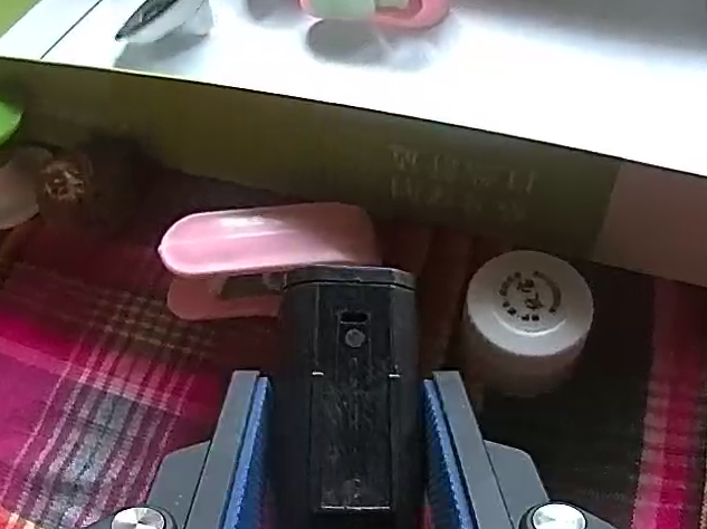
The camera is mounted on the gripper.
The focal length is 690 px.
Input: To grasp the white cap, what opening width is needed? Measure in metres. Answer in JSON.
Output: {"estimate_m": 0.026}
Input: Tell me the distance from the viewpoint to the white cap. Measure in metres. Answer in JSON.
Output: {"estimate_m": 0.135}
